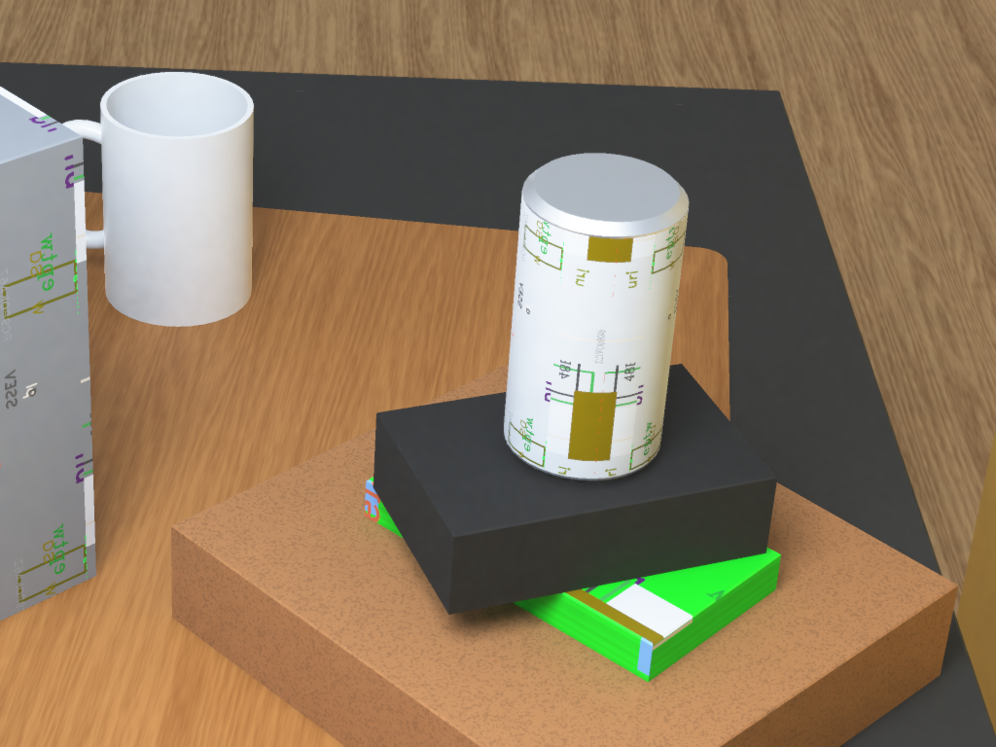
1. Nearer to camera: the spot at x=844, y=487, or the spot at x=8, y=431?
The spot at x=8, y=431.
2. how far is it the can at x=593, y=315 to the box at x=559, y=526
~9.0 cm.
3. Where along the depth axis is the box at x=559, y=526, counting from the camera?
~97.9 cm.
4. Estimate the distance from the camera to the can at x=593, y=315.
~95.0 cm.
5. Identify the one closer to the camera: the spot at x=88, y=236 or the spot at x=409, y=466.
The spot at x=409, y=466.
